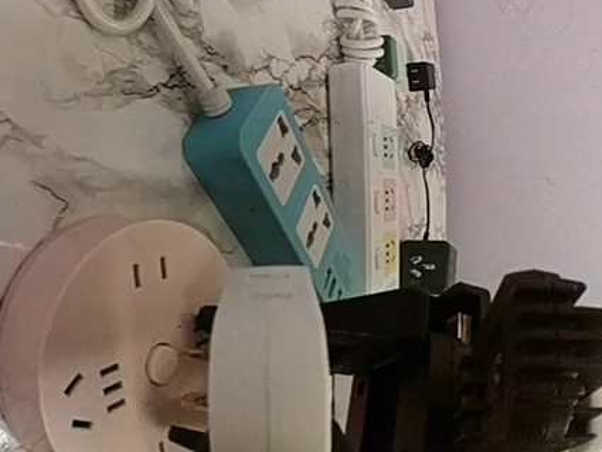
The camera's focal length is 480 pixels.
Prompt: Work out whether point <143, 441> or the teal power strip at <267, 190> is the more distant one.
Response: the teal power strip at <267, 190>

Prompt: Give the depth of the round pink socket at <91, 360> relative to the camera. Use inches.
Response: 5.0 inches

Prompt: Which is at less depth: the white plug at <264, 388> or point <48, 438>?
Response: the white plug at <264, 388>

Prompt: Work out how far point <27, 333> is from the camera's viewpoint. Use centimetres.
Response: 11.8 centimetres

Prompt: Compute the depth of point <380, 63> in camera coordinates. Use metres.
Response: 0.410 metres

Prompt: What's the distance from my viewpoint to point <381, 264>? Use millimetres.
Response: 361 millimetres

